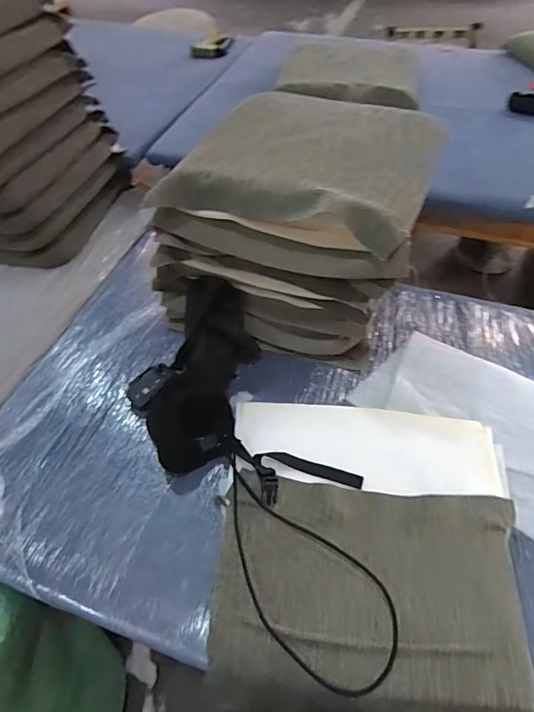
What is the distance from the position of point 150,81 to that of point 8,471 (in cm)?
137.3

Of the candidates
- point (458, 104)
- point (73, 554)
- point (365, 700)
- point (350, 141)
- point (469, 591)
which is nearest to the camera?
point (365, 700)

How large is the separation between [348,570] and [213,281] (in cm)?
55.7

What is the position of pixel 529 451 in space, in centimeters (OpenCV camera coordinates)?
(46.3, 16.9, 81.2)

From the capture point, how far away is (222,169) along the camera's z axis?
0.78 metres

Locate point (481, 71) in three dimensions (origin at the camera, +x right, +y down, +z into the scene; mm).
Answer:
(716, -950, 1539)

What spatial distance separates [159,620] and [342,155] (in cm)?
83.0

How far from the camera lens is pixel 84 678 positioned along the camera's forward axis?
954 millimetres

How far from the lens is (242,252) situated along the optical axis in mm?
851

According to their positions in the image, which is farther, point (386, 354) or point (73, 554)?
point (386, 354)

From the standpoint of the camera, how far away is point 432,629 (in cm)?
63.5

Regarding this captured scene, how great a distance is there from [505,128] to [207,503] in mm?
1360

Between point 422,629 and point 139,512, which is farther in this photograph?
point 139,512

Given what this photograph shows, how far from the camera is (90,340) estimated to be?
3.466ft

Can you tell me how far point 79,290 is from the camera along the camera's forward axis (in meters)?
1.22

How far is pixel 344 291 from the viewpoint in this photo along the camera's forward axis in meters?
0.81

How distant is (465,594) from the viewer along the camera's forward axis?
0.66 metres

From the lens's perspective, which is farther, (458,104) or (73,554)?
(458,104)

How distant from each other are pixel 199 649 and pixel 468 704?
0.37m

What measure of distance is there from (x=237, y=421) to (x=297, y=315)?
0.846 feet

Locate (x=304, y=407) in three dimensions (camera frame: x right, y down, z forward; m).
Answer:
(0.073, 0.100, 0.896)

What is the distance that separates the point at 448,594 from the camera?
0.66 meters

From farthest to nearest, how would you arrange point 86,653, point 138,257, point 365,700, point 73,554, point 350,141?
point 138,257 → point 86,653 → point 350,141 → point 73,554 → point 365,700
